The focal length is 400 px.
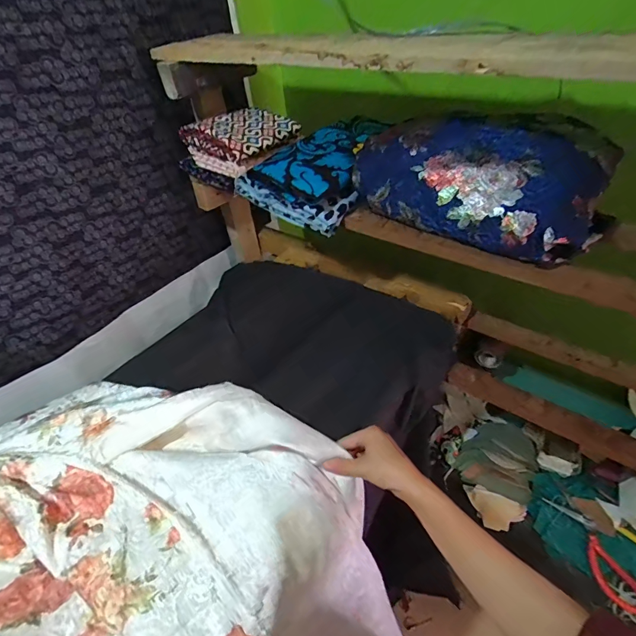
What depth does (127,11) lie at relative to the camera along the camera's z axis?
68.8 cm

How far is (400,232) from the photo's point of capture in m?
0.580

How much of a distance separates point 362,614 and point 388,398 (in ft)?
1.249

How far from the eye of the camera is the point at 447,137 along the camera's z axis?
519mm

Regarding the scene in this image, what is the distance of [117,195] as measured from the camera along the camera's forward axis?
2.608 feet

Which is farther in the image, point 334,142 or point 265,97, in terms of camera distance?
point 265,97

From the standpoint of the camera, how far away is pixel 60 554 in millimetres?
475

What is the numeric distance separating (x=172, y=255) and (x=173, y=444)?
51.3 centimetres

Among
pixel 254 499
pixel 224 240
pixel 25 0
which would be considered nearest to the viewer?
pixel 254 499

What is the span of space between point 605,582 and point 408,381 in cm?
42.8

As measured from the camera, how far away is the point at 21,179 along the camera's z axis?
2.149 ft

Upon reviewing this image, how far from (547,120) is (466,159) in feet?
0.526

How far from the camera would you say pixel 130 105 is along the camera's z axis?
2.449ft

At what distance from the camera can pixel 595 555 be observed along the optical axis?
0.636 meters

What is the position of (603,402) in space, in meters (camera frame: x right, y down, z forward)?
(0.602, 0.177, 0.840)

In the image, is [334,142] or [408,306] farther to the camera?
[408,306]

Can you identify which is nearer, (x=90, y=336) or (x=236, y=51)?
(x=236, y=51)

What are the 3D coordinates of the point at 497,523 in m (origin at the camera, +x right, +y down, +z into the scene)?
(0.315, 0.361, 0.700)

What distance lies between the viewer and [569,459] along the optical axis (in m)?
0.718

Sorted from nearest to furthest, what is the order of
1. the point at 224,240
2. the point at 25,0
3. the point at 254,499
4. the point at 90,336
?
1. the point at 254,499
2. the point at 25,0
3. the point at 90,336
4. the point at 224,240

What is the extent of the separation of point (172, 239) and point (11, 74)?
0.391m

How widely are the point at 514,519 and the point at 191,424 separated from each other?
1.884ft

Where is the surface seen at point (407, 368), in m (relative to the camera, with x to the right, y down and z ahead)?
(0.180, 0.101, 0.802)
